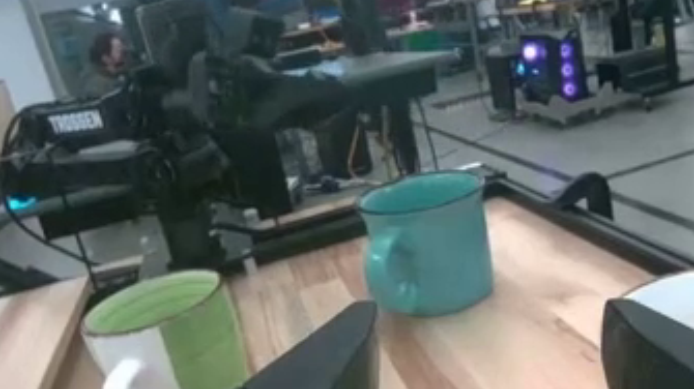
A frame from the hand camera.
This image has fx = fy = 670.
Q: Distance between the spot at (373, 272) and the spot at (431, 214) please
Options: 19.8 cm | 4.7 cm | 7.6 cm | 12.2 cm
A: 7.6 cm
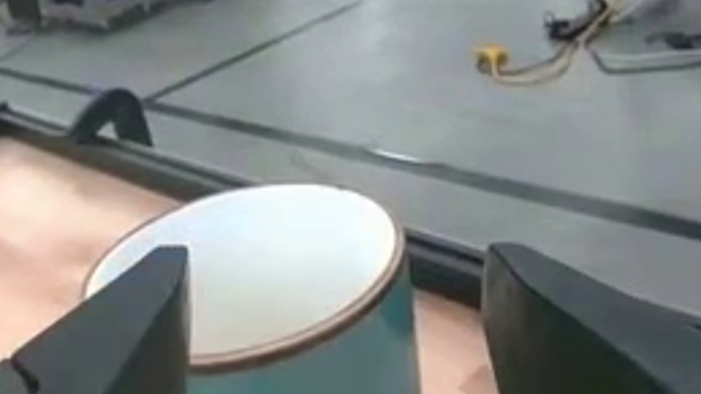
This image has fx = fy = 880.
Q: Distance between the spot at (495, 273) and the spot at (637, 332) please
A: 2.4 cm
